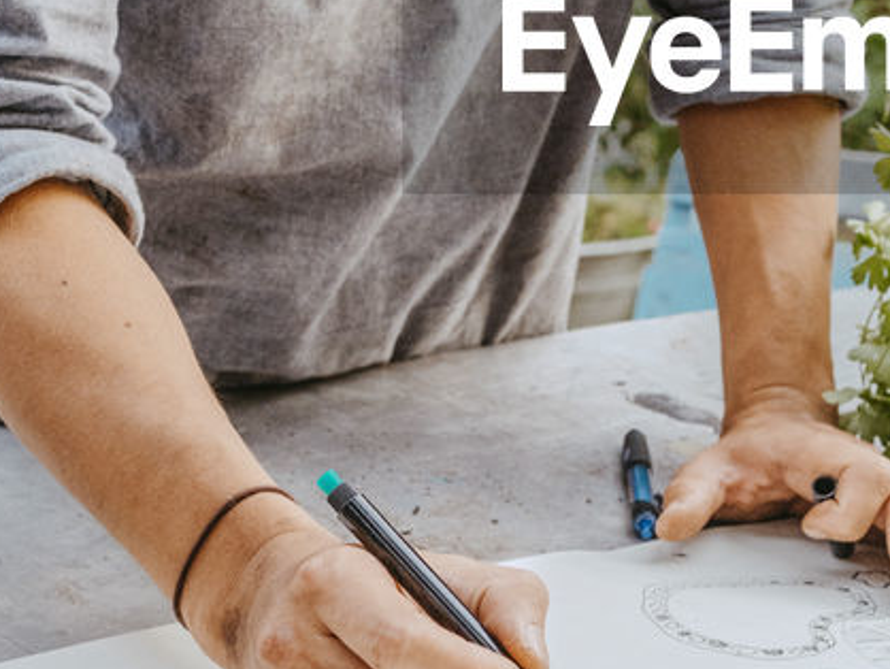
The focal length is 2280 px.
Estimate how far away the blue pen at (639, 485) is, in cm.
124.3
